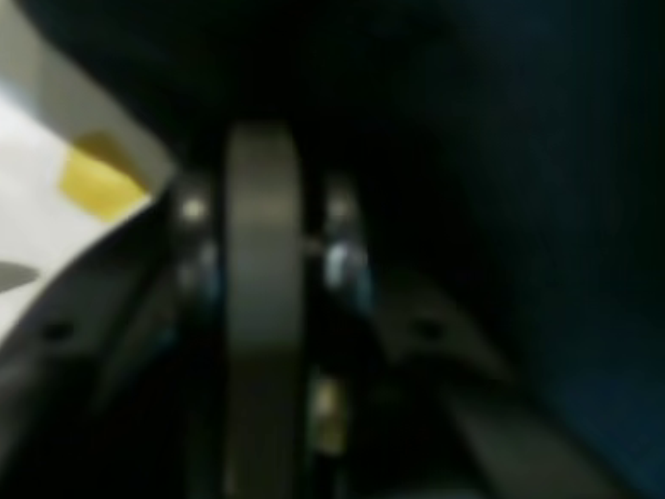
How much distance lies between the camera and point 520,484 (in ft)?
0.232

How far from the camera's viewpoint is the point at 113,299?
9.2cm

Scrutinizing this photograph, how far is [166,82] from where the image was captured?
0.123 meters

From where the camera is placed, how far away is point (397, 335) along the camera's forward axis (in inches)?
3.54

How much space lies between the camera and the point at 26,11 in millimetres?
128

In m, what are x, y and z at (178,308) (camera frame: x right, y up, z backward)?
(-0.016, -0.006, -0.095)

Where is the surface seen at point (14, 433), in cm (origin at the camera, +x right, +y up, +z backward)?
(-2.6, -1.5, -7.4)

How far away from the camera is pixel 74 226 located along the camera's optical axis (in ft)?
0.427

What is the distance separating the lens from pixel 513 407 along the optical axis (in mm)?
81

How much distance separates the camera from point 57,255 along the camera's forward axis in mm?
129

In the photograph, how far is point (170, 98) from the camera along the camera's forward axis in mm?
124

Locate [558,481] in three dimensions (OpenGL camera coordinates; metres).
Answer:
(0.017, -0.017, -0.072)
